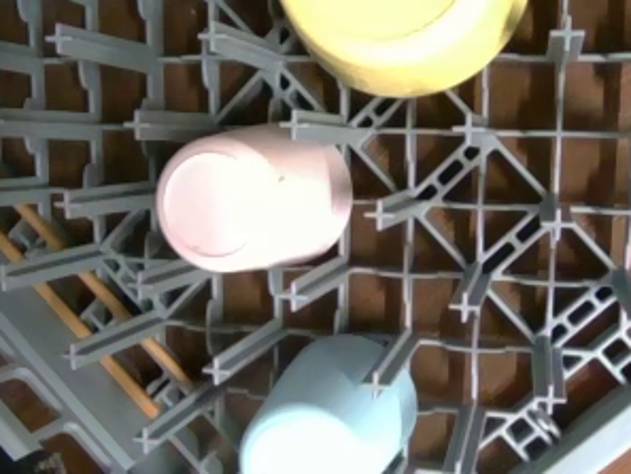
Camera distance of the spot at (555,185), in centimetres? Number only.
34.0
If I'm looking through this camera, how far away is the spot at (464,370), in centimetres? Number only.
37.7
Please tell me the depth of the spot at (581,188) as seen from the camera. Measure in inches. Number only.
13.6
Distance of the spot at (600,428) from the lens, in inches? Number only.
13.3
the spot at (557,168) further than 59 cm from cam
No.
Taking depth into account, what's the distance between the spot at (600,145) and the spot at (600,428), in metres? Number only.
0.145
